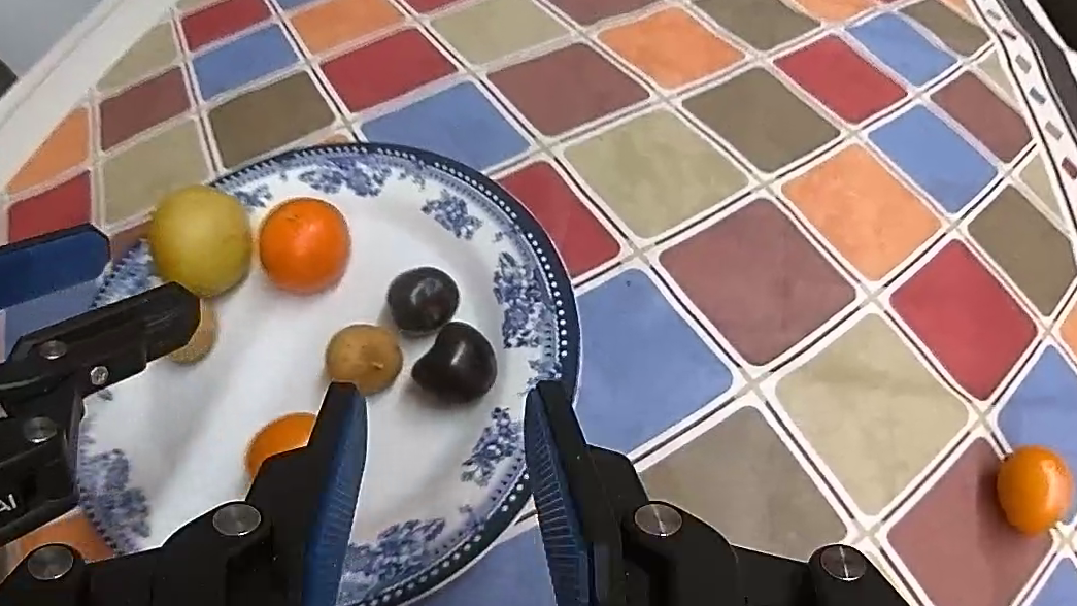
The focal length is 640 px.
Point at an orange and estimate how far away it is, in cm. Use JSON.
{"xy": [306, 233], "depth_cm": 25.2}
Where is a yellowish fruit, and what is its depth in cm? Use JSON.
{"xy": [197, 229], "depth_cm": 24.8}
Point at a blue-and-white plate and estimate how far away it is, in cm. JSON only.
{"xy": [163, 443], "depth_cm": 22.8}
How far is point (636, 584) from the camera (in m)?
0.07
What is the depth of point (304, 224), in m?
0.25
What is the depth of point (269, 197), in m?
0.30
